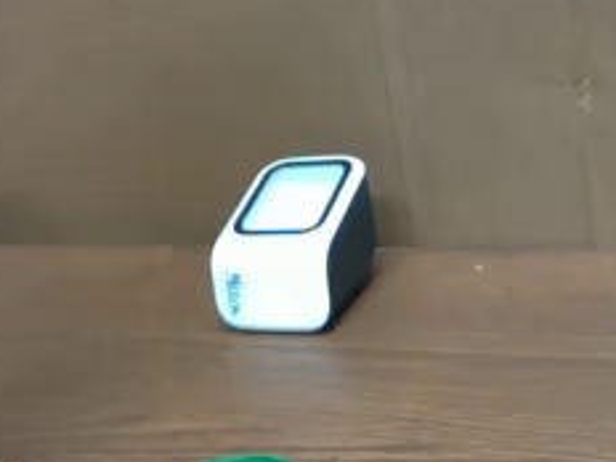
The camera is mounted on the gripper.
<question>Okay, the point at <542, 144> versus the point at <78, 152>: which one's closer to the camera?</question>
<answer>The point at <542, 144></answer>
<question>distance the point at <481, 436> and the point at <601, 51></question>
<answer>About 28.8 centimeters</answer>
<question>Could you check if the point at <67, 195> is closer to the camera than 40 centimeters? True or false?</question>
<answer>False</answer>
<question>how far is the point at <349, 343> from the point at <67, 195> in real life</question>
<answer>About 43.1 centimeters</answer>
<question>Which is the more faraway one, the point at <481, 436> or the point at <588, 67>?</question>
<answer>The point at <588, 67></answer>
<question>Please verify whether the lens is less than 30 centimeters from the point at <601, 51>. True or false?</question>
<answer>False</answer>
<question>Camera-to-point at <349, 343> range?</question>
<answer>About 56.3 centimeters</answer>
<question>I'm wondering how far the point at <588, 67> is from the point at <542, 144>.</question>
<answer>About 6.5 centimeters</answer>
